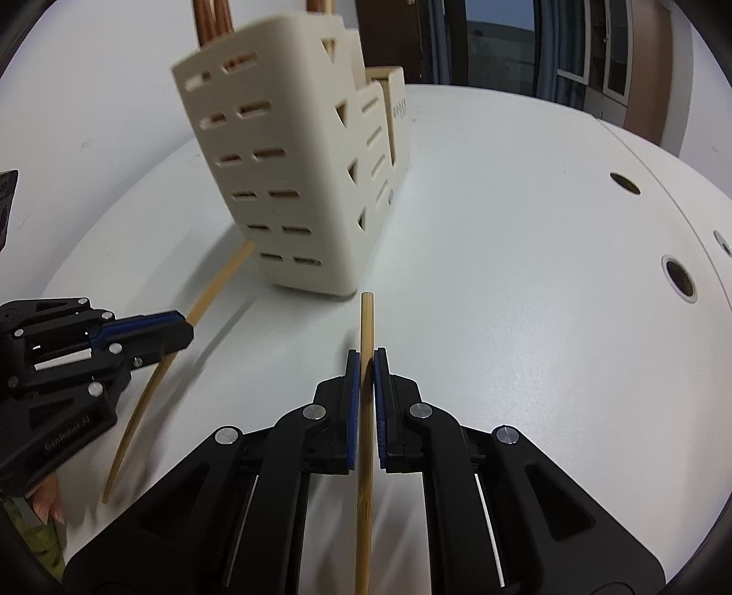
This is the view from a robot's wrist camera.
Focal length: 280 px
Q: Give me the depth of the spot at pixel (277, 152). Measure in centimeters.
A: approx. 10.8 centimetres
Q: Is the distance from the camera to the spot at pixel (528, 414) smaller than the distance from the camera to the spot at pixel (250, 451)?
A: nope
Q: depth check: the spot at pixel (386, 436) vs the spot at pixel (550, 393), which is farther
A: the spot at pixel (550, 393)
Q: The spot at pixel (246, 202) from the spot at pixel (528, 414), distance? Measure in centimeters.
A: approx. 18.7 centimetres
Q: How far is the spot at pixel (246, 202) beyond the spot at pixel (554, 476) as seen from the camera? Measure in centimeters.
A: approx. 8.8 centimetres
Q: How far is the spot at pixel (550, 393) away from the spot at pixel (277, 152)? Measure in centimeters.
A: approx. 18.4 centimetres
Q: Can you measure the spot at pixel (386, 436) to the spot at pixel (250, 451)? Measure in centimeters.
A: approx. 3.9 centimetres
